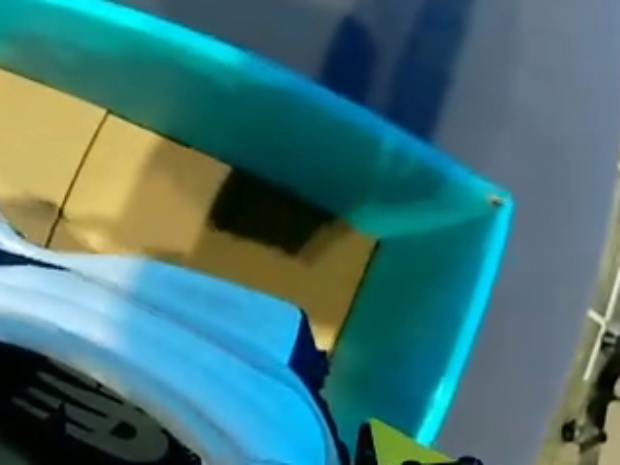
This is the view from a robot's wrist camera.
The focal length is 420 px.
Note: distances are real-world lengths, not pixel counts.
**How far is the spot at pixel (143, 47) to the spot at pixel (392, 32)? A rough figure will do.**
~9 in

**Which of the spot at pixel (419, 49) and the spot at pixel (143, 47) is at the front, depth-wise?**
Looks like the spot at pixel (143, 47).

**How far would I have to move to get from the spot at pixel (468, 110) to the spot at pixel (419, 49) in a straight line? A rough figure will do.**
~3 in

